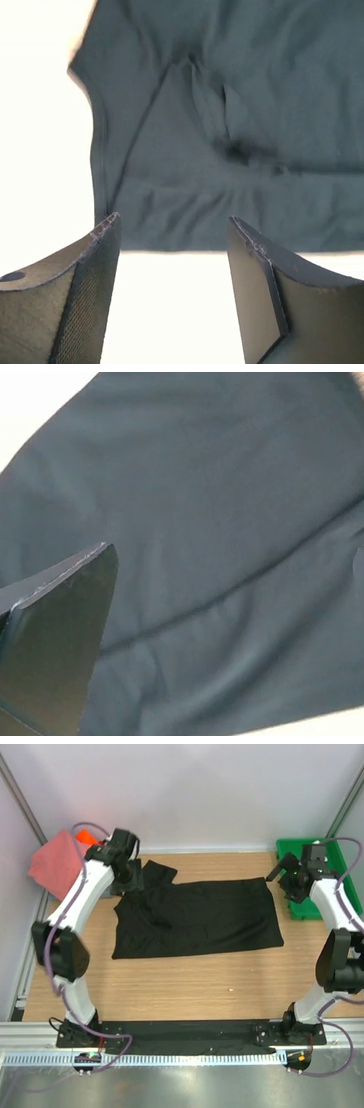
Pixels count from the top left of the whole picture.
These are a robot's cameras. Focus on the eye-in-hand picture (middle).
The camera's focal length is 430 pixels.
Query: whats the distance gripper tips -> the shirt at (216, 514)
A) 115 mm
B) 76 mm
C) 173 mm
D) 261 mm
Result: C
